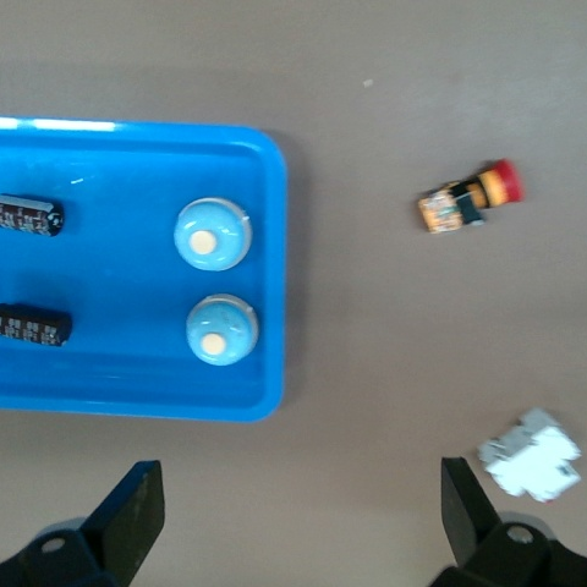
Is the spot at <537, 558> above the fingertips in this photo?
No
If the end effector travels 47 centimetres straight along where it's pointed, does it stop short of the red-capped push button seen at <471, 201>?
No
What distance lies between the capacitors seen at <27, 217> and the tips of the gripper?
35.5 centimetres
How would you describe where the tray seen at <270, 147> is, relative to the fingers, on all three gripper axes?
3.5 centimetres to the left, then 15.0 centimetres up, then 22.0 centimetres forward
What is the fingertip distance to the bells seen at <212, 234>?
25.4 centimetres
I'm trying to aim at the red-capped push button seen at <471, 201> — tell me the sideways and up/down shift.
12.3 centimetres to the right, then 10.9 centimetres up
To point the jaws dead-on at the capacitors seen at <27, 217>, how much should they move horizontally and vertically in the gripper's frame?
24.1 centimetres to the left, then 9.8 centimetres up
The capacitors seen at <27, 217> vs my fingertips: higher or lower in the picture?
Higher
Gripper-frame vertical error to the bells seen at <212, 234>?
8.3 centimetres up
